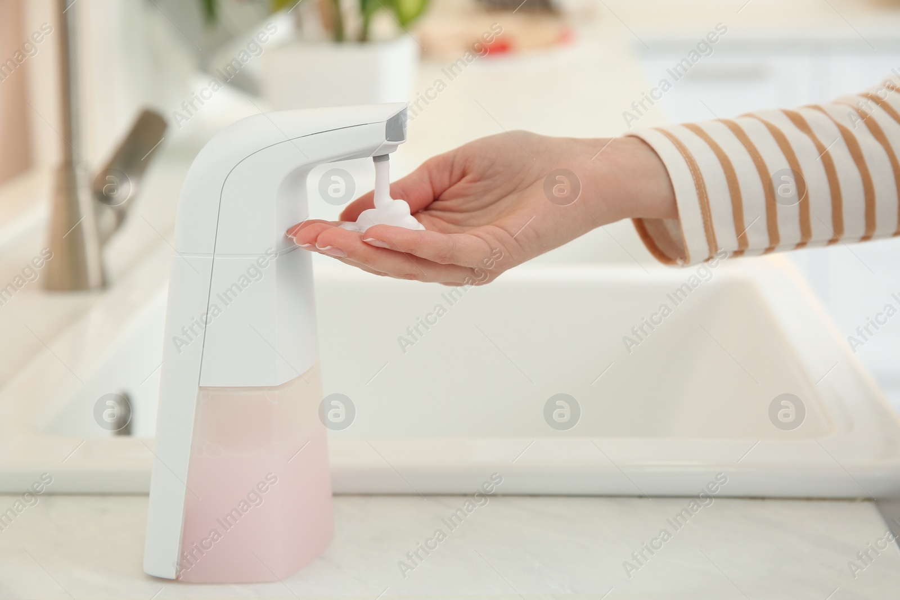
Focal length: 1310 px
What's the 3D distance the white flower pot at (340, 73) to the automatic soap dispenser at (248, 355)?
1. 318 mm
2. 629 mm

2

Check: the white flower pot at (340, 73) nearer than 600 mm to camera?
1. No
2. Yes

1

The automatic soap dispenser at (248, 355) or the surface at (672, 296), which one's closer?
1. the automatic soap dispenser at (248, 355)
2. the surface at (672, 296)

1

